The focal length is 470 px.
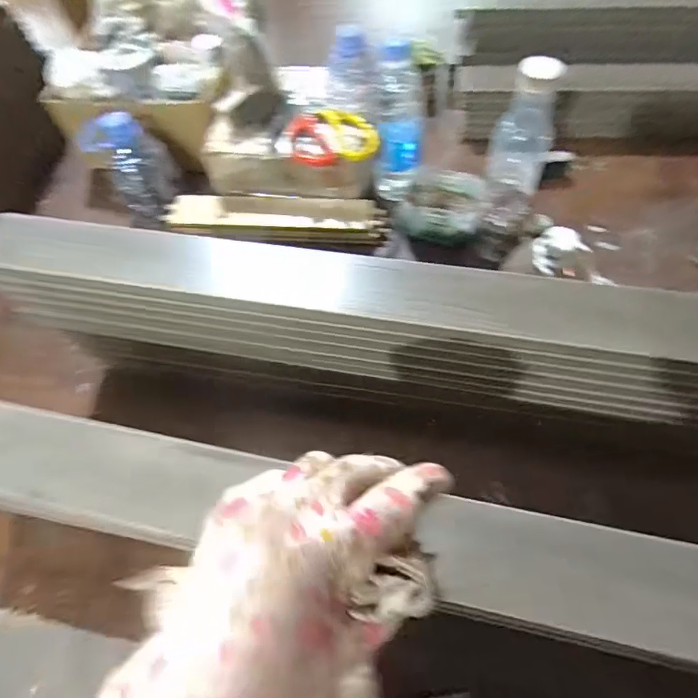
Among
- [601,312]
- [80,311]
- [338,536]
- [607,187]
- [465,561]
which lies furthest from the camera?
[607,187]

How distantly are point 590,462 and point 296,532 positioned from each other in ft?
1.374

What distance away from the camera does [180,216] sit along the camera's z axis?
2.202 feet

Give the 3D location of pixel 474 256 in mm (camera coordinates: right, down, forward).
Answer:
(173, -127, 641)

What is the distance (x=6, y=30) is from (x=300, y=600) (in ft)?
2.945

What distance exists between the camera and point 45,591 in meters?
0.482

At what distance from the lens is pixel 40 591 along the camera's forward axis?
0.479 meters

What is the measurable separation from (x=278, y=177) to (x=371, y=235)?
0.152m

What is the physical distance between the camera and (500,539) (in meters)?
0.290

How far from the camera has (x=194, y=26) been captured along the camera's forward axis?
2.596 feet

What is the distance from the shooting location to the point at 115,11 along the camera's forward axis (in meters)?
0.735

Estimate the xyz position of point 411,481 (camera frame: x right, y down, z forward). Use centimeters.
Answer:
(2.9, 6.1, 21.5)

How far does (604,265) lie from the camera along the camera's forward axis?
0.655m

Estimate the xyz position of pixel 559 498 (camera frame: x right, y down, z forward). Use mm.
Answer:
(234, 167, 519)

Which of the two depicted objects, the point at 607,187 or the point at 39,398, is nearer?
the point at 39,398

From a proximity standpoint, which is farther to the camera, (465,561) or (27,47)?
(27,47)

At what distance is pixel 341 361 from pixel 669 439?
0.313 meters

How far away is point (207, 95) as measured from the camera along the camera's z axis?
2.092 ft

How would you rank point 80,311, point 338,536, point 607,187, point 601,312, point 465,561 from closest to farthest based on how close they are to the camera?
point 338,536 < point 465,561 < point 601,312 < point 80,311 < point 607,187

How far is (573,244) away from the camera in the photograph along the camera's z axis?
1.644 ft

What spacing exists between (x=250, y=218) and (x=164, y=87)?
21.2 centimetres

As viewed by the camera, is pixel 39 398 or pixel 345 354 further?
pixel 39 398

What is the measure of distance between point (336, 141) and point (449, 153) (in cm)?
20.9
